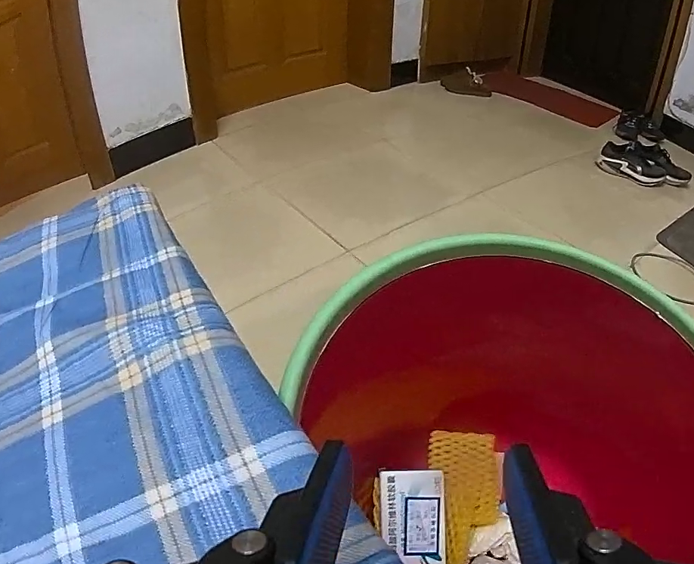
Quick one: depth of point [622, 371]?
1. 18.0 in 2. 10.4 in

2

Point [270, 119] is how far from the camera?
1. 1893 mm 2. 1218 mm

1

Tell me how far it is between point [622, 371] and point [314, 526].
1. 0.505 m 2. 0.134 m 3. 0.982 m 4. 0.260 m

4

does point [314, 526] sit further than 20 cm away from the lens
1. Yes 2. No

2

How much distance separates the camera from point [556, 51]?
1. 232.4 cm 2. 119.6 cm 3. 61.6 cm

1

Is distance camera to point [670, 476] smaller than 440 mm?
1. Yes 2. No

1

